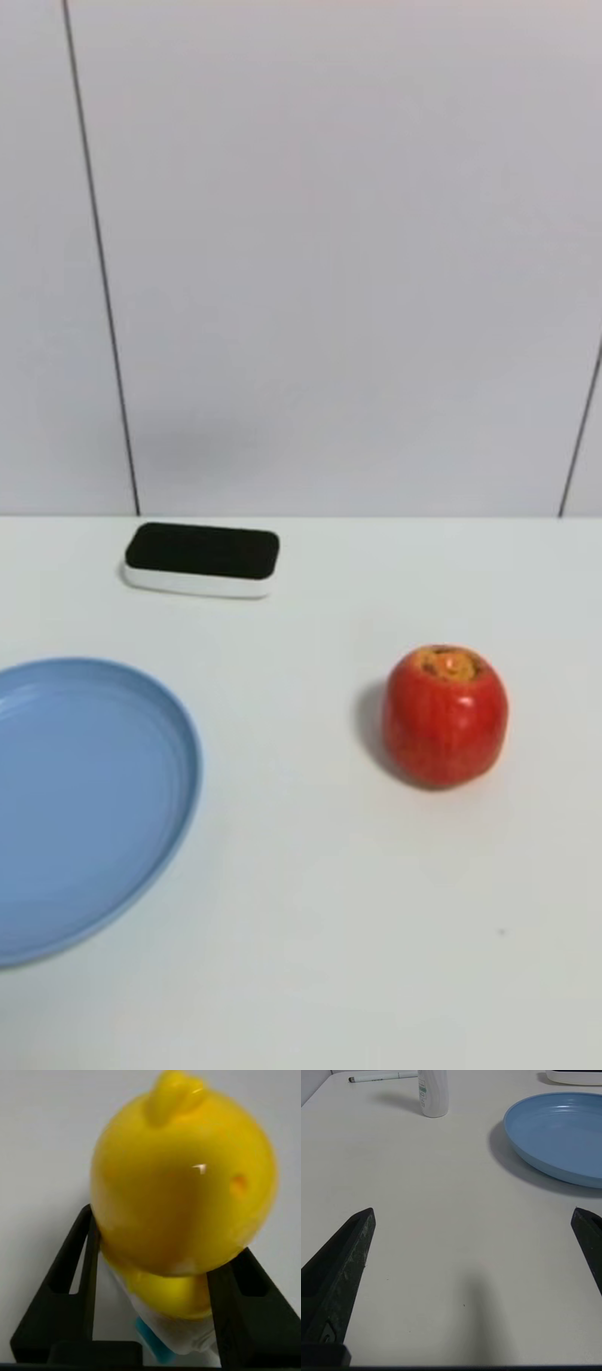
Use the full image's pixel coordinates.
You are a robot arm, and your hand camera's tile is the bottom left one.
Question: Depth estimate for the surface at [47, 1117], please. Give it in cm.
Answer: 22.6 cm.

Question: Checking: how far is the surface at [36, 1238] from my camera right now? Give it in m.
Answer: 0.176 m.

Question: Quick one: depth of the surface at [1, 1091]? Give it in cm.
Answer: 23.8 cm.

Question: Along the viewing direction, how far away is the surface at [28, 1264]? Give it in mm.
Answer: 168 mm.

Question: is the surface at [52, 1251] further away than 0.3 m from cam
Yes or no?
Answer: No.

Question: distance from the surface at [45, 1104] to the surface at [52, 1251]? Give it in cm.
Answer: 14.1 cm.

